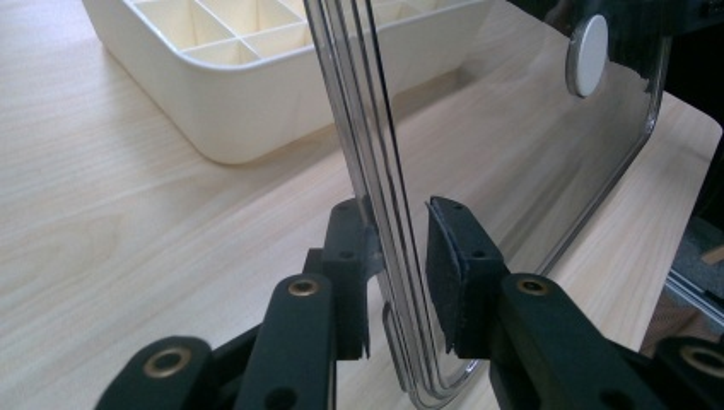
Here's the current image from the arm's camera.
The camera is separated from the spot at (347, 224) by 90 mm.
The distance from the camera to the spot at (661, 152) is 362 mm.
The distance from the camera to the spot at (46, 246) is 185 mm.
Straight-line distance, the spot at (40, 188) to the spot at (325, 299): 220 mm.
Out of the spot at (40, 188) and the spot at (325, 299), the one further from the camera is the spot at (40, 188).
